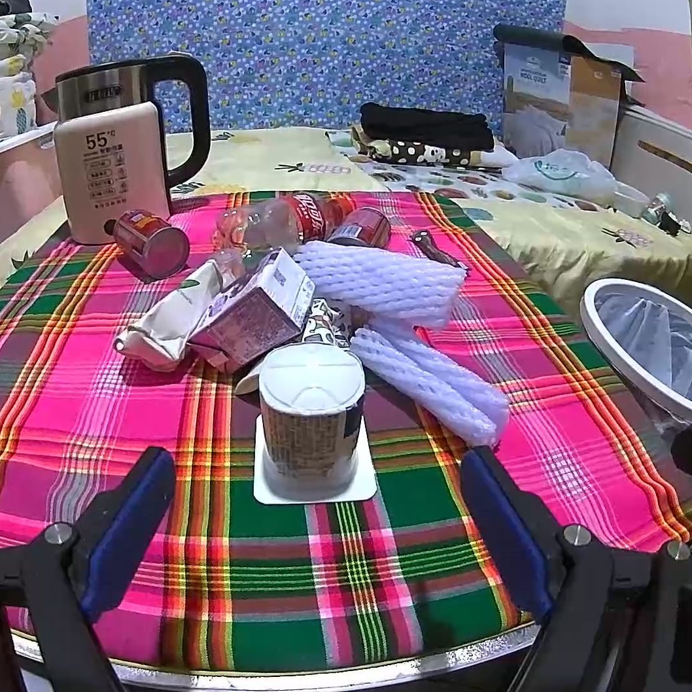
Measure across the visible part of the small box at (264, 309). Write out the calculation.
True size ≈ 8.1 cm
Endpoints: (205, 358), (306, 276)
Size in the image = sqrt((306 - 205)^2 + (358 - 276)^2) = 130 px
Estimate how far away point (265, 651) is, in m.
0.124
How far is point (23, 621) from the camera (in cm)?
11.4
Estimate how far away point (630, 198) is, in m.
0.941
